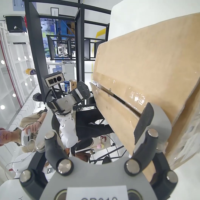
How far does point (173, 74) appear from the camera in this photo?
0.284 feet

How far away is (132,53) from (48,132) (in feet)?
0.50

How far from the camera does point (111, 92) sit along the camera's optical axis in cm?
20.6

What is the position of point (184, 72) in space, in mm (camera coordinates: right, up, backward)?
(76, 25, -77)

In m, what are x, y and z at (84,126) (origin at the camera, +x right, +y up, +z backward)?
(-0.160, -0.281, -0.945)

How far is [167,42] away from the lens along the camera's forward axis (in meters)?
0.09

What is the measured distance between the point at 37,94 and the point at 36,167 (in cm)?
191.0

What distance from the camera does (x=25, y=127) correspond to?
2.804ft

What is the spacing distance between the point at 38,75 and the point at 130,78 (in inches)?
29.44

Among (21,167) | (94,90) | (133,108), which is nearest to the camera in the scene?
(133,108)

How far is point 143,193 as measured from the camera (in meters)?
0.04

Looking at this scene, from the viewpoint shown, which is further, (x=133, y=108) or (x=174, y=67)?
(x=133, y=108)

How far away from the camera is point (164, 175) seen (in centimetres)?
5.9

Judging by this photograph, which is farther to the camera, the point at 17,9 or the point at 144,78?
the point at 17,9

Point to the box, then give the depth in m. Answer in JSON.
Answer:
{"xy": [155, 62], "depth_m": 0.105}

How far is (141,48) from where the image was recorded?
0.407 ft

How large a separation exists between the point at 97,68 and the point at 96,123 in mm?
900

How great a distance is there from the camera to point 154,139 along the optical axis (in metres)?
0.07
